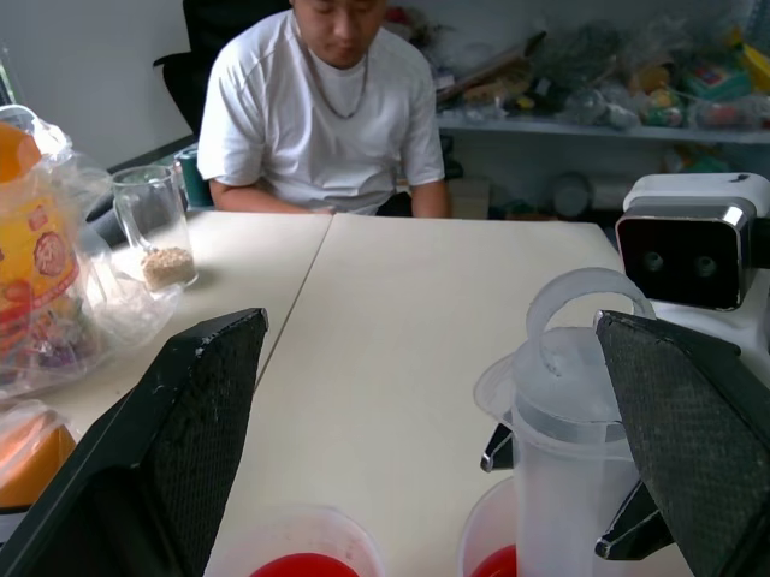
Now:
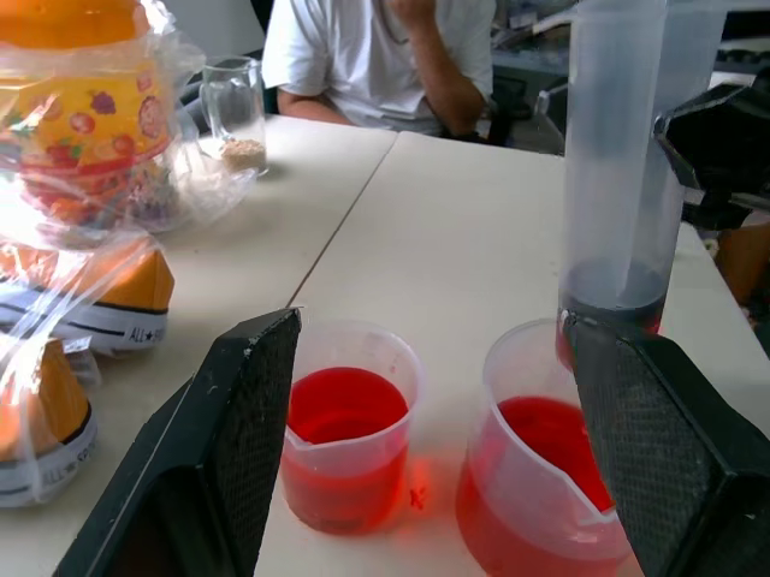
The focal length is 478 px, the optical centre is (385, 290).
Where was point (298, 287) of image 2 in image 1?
hidden
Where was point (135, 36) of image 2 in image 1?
[20, 174]
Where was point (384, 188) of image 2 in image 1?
[323, 282]
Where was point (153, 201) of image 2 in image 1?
[63, 342]
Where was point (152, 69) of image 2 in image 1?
[46, 203]
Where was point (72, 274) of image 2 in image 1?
out of view
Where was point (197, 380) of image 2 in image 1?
on the gripper
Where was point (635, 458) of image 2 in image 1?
on the gripper
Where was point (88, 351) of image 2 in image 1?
out of view
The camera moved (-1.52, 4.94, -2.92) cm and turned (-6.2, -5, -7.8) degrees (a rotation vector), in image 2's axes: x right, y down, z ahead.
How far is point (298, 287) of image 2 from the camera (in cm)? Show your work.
Same point in image 1: hidden, so can't triangulate
Depth ≈ 40.6 cm
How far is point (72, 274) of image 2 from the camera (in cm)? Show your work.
Same point in image 1: out of view, so can't triangulate
Depth ≈ 28.3 cm
